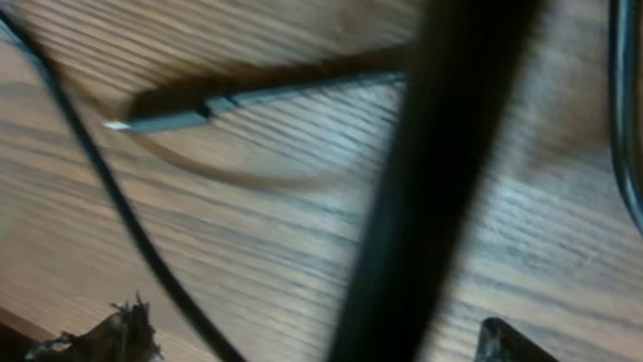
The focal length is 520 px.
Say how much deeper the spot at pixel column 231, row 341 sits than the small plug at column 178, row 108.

About 3 inches.

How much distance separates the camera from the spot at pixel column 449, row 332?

About 6 inches.

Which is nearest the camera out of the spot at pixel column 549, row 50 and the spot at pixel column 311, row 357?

The spot at pixel column 549, row 50.

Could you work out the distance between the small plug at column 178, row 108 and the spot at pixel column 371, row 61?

About 2 inches.

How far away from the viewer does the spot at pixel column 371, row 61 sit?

About 4 inches.

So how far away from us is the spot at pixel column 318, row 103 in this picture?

About 5 inches.

